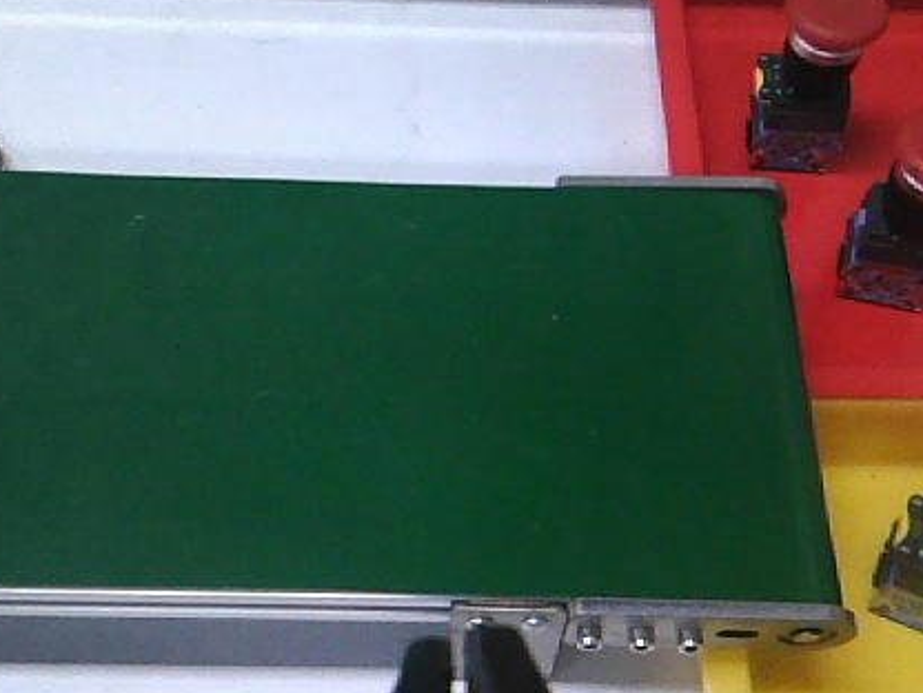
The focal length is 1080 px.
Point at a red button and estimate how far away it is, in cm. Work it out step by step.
Position in the image: (835, 12)
Endpoints: (786, 13), (888, 13)
Size in pixels = 888 - 786 = 102 px
Physical size ≈ 3.7 cm
Depth = focal length * physical size / size in pixels = 1080 * 3.7 / 102 = 39.2 cm
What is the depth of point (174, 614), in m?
0.308
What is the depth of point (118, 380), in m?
0.334
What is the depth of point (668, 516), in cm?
31.3
